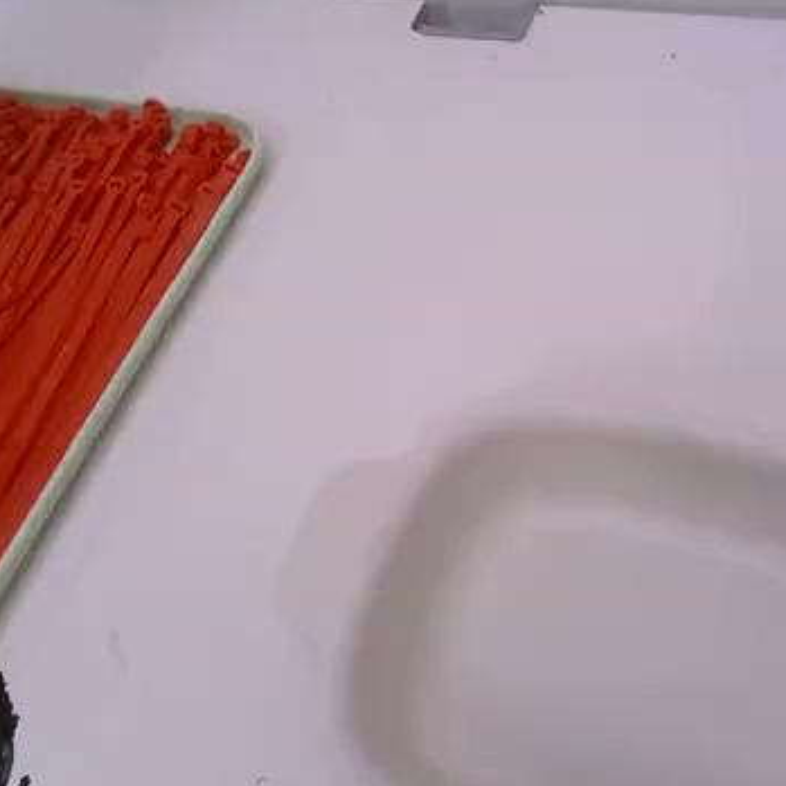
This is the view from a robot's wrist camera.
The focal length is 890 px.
the white dish at <602, 638> depth from viewpoint = 11 in
lateral correction for the white dish at <602, 638> = right
